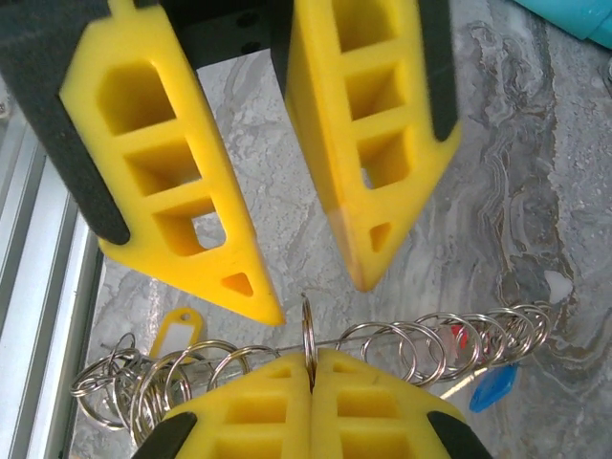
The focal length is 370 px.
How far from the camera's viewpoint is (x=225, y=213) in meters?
0.07

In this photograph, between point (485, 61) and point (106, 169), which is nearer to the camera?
point (106, 169)

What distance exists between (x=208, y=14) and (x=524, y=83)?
29.1 centimetres

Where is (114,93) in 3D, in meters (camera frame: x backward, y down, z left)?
(-0.062, -0.023, 0.033)

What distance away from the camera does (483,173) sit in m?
0.27

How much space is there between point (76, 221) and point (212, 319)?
112 mm

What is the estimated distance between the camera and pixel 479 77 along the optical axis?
0.29 metres

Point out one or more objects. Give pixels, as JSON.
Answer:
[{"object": "small split ring", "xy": [308, 330]}]

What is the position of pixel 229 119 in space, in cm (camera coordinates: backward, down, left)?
(-27.1, -8.1, 5.6)

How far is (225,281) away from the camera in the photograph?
0.07 m

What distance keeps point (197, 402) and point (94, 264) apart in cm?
20.1

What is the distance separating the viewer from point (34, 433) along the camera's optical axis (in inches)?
7.90

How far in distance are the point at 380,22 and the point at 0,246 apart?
0.27 m

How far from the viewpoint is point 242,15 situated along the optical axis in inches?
3.68

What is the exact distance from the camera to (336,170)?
0.07 m

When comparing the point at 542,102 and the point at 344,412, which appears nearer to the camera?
the point at 344,412

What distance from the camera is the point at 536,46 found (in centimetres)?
30.7

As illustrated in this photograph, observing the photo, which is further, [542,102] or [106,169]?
[542,102]
